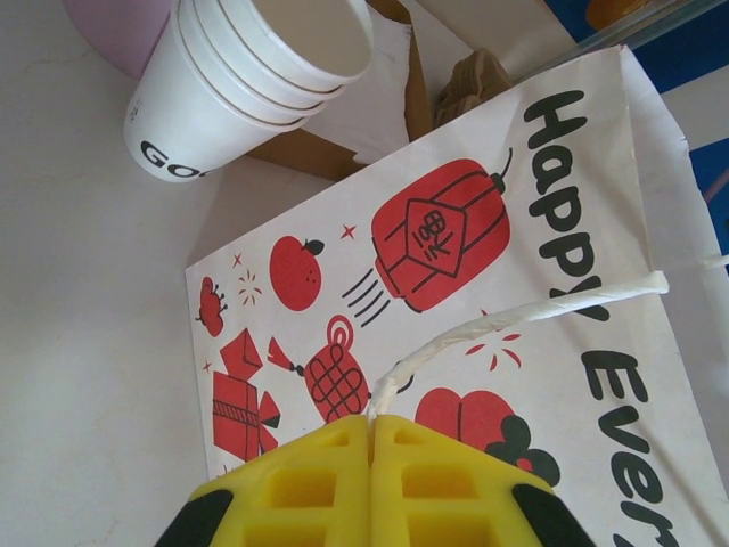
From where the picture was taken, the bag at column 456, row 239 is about 6.3 in away.
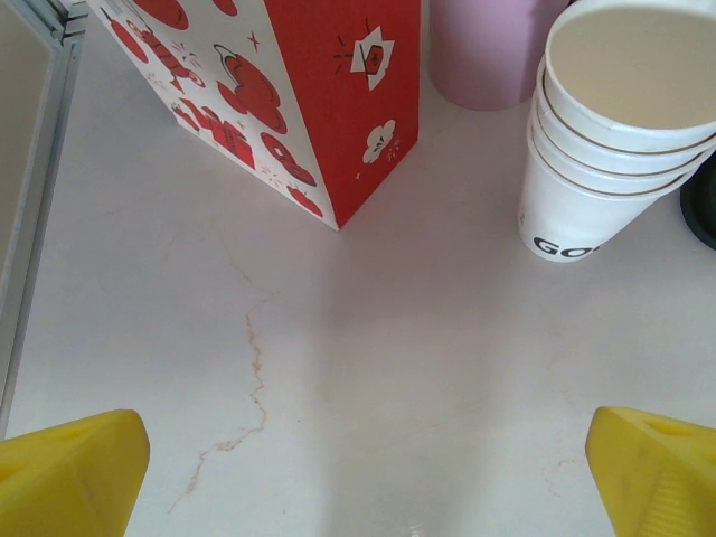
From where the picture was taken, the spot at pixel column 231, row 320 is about 13.4 in away.
